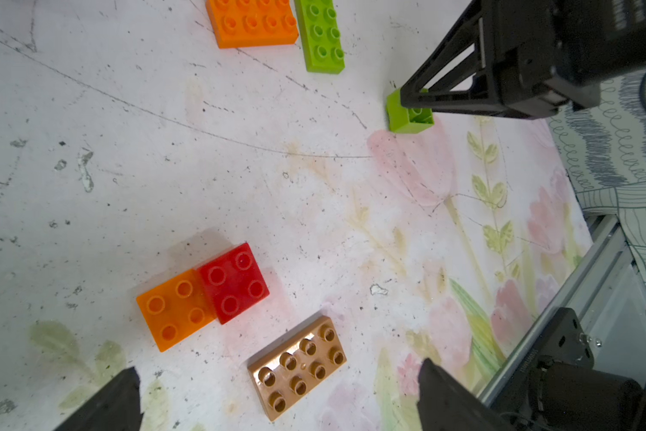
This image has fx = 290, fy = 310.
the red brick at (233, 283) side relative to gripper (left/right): Left.
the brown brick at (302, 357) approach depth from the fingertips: 71 mm.
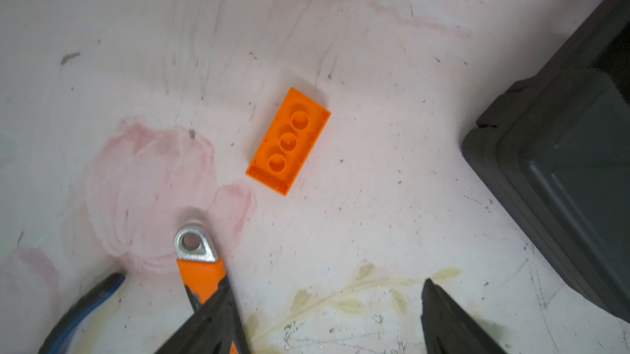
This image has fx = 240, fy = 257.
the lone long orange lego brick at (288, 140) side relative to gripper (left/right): Left.
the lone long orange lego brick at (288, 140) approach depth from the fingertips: 92 mm.
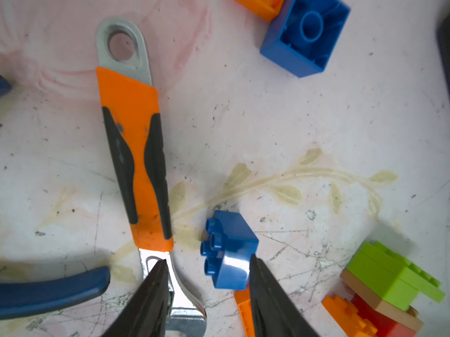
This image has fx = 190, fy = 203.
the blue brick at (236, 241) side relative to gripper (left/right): Right.
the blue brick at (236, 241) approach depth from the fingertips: 13 mm.
